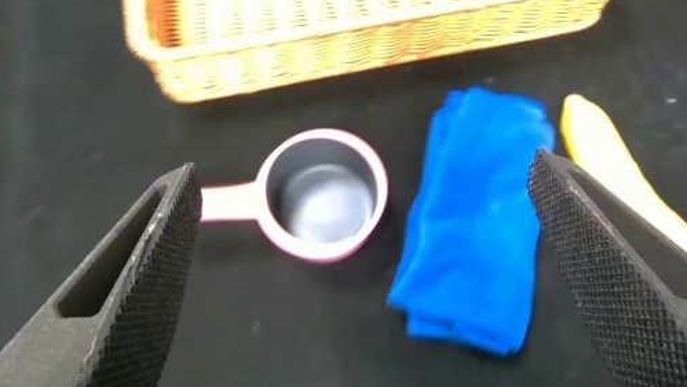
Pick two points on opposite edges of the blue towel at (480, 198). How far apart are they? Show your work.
Real size ~ 18.2 cm
Endpoints: (452, 340), (502, 95)
Size in the image = sqrt((502 - 452)**2 + (340 - 95)**2) = 250 px
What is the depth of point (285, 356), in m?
0.323
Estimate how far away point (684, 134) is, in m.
0.364
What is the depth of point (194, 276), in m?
0.342
